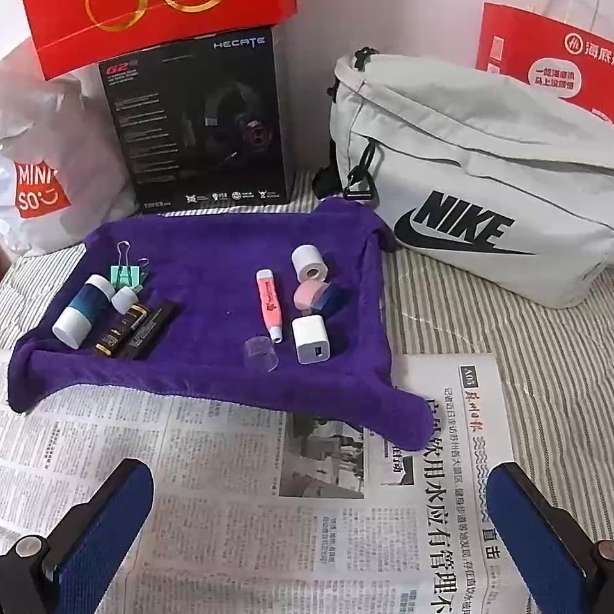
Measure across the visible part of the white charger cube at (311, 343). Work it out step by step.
Real size ≈ 3.9 cm
Edges: (305, 316), (316, 362)
Size in the image = sqrt((316 - 305)^2 + (362 - 316)^2) = 47 px
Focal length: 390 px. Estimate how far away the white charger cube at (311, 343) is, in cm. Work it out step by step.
Distance from the camera = focal length * real size / size in the image = 390 * 3.9 / 47 = 32.4 cm
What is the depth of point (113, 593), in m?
0.211
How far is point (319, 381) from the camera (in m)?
0.278
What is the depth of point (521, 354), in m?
0.328
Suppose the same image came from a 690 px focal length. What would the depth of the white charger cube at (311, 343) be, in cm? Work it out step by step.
Distance from the camera = focal length * real size / size in the image = 690 * 3.9 / 47 = 57.3 cm
